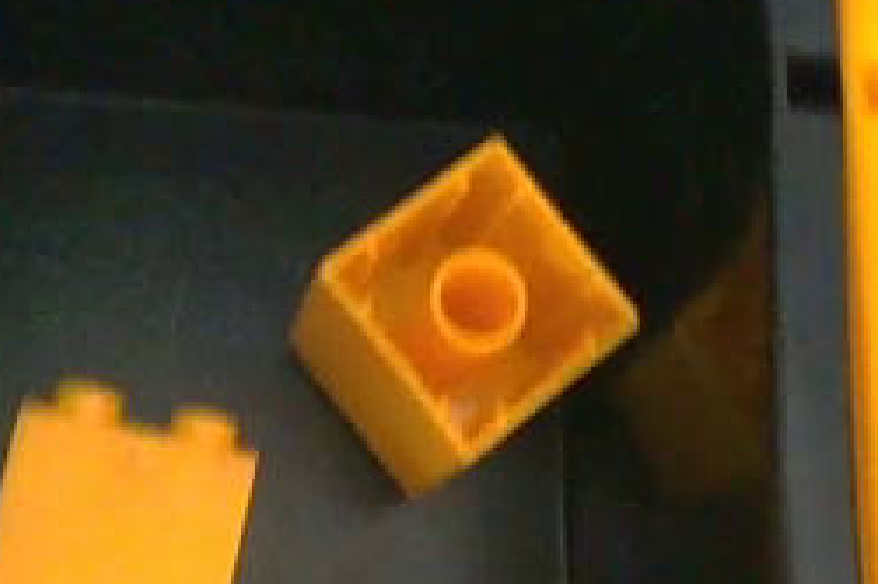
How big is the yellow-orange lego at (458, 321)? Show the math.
Real size ~ 3.3 cm
Opposite edges: (378, 220), (532, 415)
Apparent size = sqrt((532 - 378)**2 + (415 - 220)**2) = 248 px
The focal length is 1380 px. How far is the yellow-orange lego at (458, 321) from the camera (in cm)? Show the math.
Depth = focal length * real size / apparent size = 1380 * 3.3 / 248 = 18.4 cm
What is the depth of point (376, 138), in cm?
22.7
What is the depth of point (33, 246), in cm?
21.3
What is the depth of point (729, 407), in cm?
16.6
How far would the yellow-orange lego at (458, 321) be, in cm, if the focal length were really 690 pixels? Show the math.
Depth = focal length * real size / apparent size = 690 * 3.3 / 248 = 9.2 cm
